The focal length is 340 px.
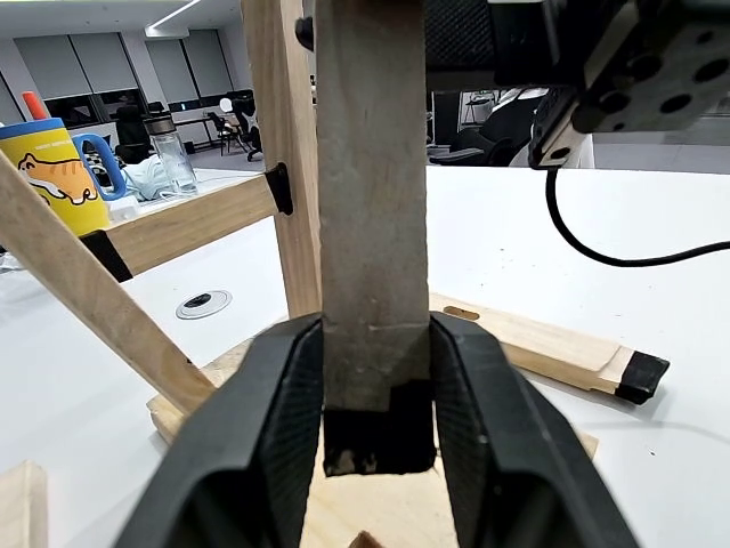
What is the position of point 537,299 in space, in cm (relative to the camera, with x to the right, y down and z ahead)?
(14.7, 0.0, 30.8)

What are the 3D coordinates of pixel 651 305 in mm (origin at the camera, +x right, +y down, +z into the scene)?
(227, 5, 282)

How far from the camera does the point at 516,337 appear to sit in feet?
0.810

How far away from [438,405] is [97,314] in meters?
0.150

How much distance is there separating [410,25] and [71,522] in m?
0.281

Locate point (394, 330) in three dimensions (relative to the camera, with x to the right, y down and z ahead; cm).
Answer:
(0.6, 0.8, 9.2)

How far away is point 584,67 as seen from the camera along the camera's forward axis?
0.309ft

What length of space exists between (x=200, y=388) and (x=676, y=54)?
0.733 ft

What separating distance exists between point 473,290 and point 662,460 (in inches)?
7.43

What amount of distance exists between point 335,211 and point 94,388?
0.308 metres

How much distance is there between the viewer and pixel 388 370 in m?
0.091

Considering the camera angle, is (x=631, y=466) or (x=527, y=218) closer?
(x=631, y=466)

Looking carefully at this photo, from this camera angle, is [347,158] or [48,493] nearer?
[347,158]

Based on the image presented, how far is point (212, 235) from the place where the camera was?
19.0cm

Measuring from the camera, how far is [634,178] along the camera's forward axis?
1.761 ft

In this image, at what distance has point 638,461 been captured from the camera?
178 mm

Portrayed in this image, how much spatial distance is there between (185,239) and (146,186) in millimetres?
917

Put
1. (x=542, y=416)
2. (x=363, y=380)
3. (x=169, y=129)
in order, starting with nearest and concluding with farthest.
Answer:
(x=542, y=416) → (x=363, y=380) → (x=169, y=129)

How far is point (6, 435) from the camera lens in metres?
0.252

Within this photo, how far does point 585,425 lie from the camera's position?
0.657 ft

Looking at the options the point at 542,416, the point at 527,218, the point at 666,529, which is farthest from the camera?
the point at 527,218

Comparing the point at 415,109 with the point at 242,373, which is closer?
the point at 242,373

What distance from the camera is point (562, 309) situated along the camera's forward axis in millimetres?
293
